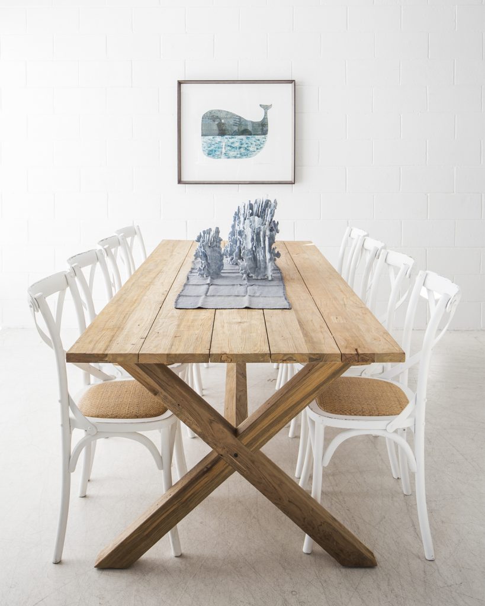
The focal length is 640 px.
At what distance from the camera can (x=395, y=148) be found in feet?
15.4

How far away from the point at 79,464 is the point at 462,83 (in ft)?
12.4

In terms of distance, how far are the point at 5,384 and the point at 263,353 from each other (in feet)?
8.25

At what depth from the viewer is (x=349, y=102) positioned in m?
4.65

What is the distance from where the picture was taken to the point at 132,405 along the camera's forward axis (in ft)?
6.83

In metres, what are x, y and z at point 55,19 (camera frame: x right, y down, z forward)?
(-1.34, -2.04, 4.57)

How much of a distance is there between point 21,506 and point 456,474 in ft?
5.63

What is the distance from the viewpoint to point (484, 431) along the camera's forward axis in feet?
10.00

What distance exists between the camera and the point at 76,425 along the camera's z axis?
6.57 feet

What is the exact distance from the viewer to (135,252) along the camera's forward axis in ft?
15.8

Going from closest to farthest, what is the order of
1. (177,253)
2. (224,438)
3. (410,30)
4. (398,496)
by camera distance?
(224,438)
(398,496)
(177,253)
(410,30)

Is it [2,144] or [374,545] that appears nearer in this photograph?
[374,545]

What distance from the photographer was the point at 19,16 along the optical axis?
4570mm

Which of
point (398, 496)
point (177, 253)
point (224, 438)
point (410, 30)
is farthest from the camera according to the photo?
point (410, 30)

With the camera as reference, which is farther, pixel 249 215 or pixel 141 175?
pixel 141 175

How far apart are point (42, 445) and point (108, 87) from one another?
2832mm

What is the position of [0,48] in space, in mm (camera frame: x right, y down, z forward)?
(-1754, -1846, 4605)

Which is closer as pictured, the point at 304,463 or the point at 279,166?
the point at 304,463

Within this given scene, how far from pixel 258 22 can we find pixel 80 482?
3.51 metres

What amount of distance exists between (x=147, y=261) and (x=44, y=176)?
6.58ft

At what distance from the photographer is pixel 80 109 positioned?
4.67 m

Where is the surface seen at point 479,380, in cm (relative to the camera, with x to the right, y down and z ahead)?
(141, 46, 378)

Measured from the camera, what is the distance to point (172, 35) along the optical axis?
15.0 ft
